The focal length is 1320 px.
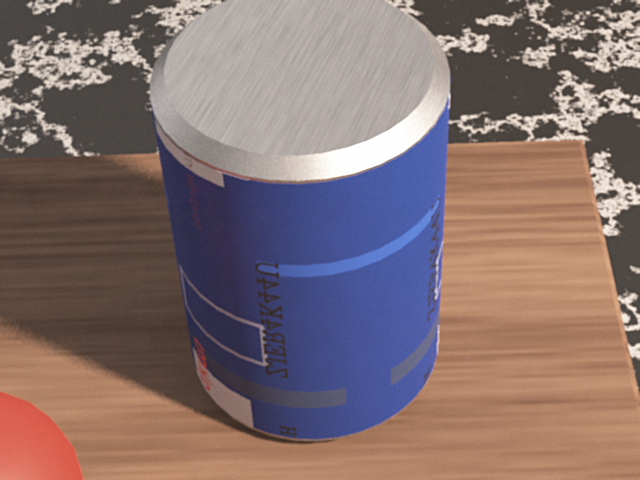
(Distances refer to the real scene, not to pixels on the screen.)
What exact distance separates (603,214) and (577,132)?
0.12 meters

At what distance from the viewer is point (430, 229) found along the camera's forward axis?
0.34 m

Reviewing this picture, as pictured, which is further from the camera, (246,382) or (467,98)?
(467,98)

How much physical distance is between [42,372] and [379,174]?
0.480 ft

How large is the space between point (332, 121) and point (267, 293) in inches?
1.94

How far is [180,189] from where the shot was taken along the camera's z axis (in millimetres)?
321

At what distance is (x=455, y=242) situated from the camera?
1.409 feet

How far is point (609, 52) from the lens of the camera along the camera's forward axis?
1478 millimetres

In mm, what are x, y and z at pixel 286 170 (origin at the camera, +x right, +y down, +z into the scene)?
(-8, -16, 299)

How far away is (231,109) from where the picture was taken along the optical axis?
31.0cm

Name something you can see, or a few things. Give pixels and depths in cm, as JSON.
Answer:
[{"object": "can", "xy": [307, 207], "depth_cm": 30.5}]

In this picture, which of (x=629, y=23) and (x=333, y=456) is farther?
(x=629, y=23)

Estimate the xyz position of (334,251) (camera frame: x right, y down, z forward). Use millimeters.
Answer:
(3, 3, 317)

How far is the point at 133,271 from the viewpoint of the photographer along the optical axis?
42.6cm

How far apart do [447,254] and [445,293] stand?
0.055 feet

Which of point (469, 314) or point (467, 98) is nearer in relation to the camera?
point (469, 314)

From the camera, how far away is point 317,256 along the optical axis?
31.7cm

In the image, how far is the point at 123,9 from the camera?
156.5cm
